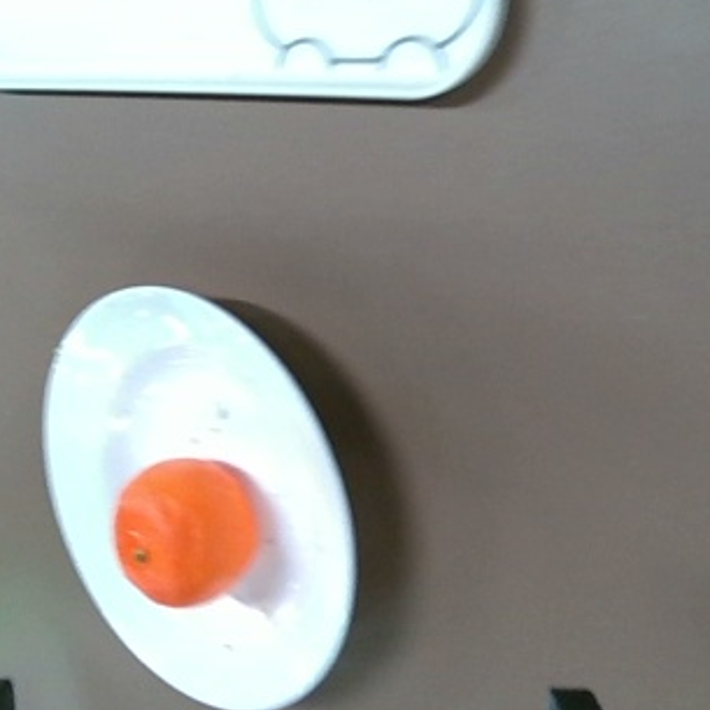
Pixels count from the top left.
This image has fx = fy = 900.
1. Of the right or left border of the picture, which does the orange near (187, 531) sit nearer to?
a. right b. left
b.
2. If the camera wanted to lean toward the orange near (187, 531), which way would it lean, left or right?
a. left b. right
a.
